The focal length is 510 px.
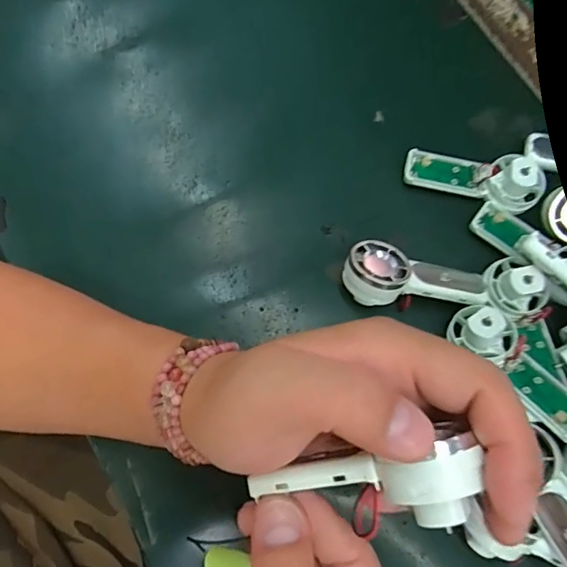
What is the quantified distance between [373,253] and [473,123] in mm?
144

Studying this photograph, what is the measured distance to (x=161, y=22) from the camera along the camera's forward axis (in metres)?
0.391

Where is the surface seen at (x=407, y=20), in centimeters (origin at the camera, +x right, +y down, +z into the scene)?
(9.9, -20.9, 40.4)

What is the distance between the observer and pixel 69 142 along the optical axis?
0.371m

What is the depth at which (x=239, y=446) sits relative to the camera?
176 millimetres

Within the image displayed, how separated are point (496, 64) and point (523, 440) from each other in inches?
13.27

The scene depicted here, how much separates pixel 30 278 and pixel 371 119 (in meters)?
0.258

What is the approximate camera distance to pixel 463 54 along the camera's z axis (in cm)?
40.0

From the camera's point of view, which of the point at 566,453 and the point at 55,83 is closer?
the point at 566,453

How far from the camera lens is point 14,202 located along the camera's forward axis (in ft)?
1.164

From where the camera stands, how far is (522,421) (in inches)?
6.41

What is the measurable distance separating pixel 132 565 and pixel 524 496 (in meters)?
0.379

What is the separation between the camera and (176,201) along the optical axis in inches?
14.16

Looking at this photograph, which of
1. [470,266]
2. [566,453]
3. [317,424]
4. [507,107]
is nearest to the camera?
[317,424]

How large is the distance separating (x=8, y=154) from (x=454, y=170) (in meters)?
0.322

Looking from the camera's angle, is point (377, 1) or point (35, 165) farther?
point (377, 1)

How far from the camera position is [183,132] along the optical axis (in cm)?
37.0

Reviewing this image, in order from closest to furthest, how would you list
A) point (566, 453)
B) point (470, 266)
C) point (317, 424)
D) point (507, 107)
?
1. point (317, 424)
2. point (566, 453)
3. point (470, 266)
4. point (507, 107)

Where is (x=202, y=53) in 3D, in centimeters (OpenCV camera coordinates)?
(-6.1, -17.3, 38.3)

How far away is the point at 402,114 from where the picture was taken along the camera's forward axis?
383 millimetres

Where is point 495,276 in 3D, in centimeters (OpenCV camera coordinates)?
(13.9, -0.5, 33.3)

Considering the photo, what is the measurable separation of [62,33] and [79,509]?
1.247 ft

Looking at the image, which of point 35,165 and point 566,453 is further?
point 35,165
